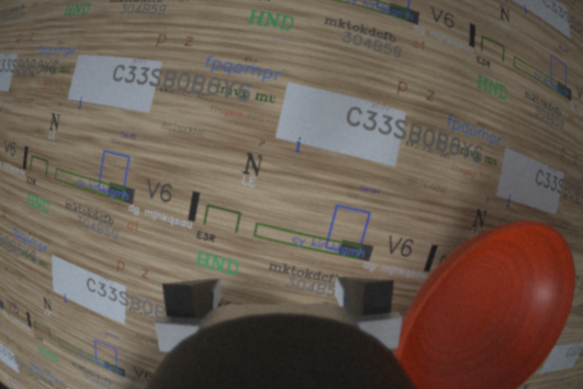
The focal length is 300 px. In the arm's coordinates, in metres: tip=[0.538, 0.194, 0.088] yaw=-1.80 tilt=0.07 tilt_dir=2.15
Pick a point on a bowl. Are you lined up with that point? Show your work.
Bowl: pixel (488, 318)
Going straight down, the gripper lands at: (280, 261)
Offset right in the image ≈ 0.176 m
Offset up in the image ≈ -0.063 m
Image right, in the arm's axes = (cos(yaw), sin(yaw)) = (cos(-1.80), sin(-1.80)) = (-0.227, -0.974)
Image up, in the arm's axes = (-sin(yaw), cos(yaw)) = (0.974, -0.227)
Move = offset right · image right + offset up · image up = 0.176 · (-0.227, -0.974) + (-0.063) · (0.974, -0.227) = (-0.101, -0.157) m
New position = tip + move = (0.538, 0.194) + (-0.101, -0.157) = (0.437, 0.037) m
Length of the move = √((-0.101)² + (-0.157)²) = 0.187 m
Lined up (within 0.02 m)? 0.187 ≥ 0.02, so no
